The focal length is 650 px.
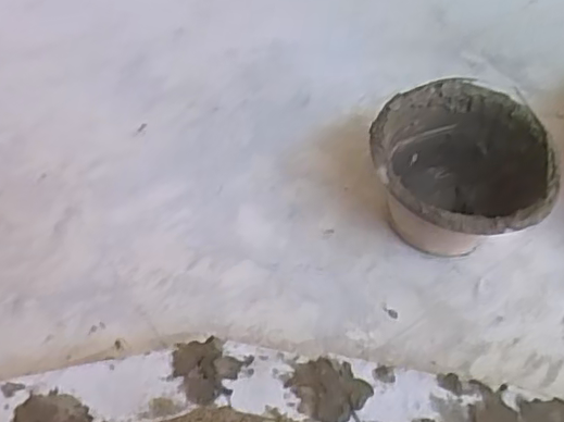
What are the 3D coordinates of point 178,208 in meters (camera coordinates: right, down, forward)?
(-0.155, -0.004, 0.977)

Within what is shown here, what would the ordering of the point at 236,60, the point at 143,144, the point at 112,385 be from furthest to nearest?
1. the point at 236,60
2. the point at 143,144
3. the point at 112,385

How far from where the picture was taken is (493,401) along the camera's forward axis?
66.5 centimetres

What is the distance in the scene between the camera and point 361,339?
34.09 inches

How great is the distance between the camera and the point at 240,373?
0.675 metres

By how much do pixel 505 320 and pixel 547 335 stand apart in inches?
2.21

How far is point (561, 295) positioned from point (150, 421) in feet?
1.984

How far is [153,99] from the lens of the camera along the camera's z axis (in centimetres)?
107.9

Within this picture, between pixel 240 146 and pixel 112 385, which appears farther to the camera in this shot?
pixel 240 146

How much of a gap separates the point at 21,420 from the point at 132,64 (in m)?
0.738

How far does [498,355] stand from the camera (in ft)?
2.818

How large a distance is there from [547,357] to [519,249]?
17.9cm

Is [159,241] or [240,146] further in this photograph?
[240,146]

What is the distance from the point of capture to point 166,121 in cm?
106.4

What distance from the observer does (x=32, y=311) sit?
0.869 meters

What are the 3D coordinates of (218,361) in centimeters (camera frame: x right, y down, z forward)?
(-6.6, 15.7, 68.0)

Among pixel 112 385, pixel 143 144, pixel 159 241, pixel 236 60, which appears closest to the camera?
pixel 112 385

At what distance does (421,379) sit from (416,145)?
1.339 feet

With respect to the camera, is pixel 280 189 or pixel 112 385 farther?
pixel 280 189

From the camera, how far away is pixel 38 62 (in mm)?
1173

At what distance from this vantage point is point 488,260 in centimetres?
95.9

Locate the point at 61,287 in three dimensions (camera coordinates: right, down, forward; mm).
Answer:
(-300, 104, 891)

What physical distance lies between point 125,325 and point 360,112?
0.511m
